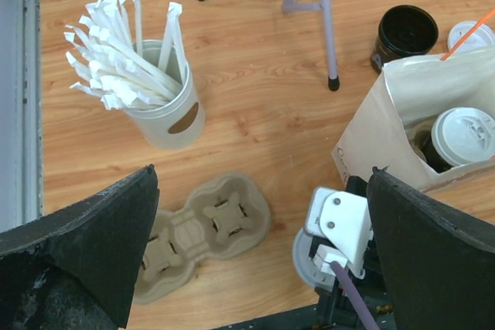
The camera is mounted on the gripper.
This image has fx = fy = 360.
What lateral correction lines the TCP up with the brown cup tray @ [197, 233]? Left 88 millimetres.
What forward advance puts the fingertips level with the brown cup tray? 112 millimetres.
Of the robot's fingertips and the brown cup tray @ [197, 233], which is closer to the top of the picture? The robot's fingertips.
